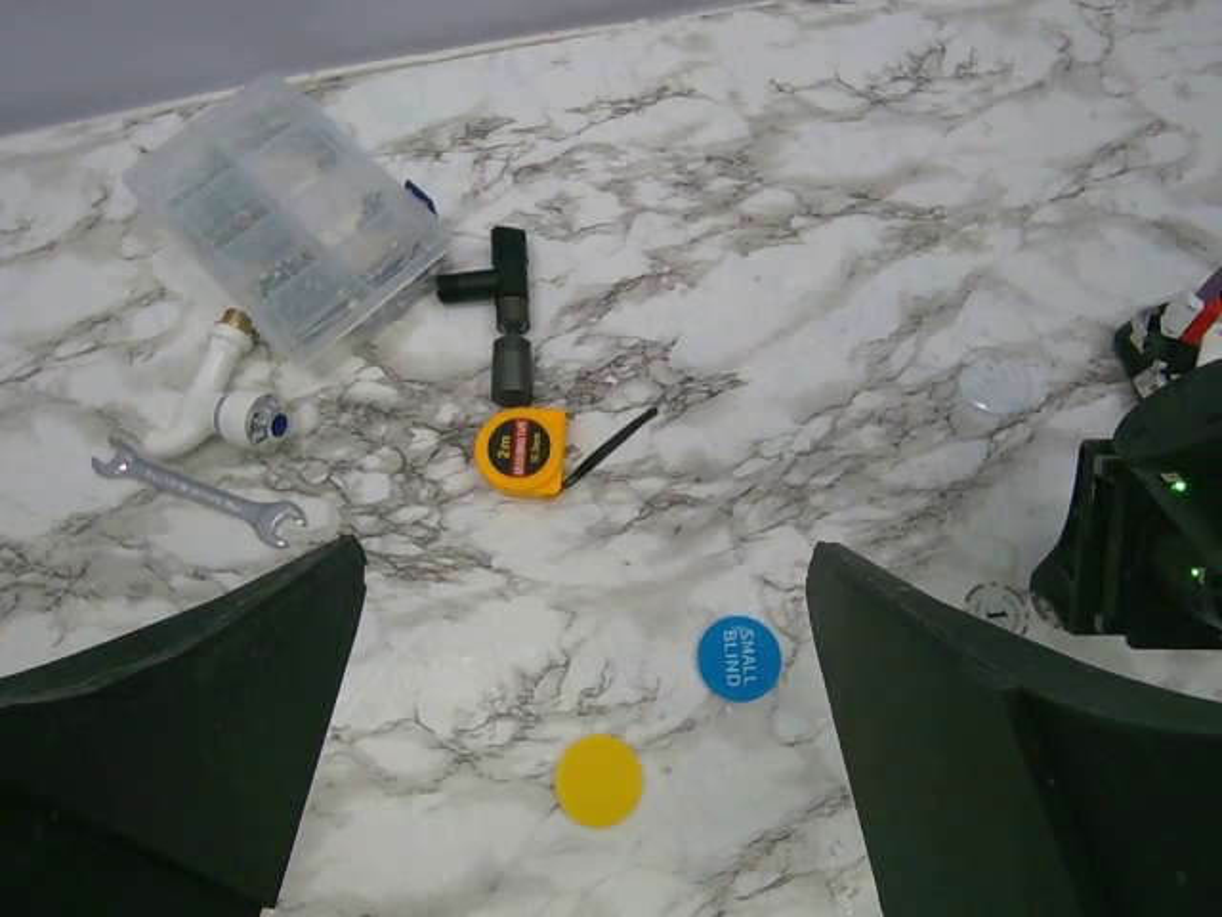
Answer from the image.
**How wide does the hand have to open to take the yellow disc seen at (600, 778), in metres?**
0.049 m

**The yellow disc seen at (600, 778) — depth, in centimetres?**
42.8 cm

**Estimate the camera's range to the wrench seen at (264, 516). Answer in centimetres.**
47.5 cm

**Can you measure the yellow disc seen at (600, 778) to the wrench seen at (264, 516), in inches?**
10.4 in

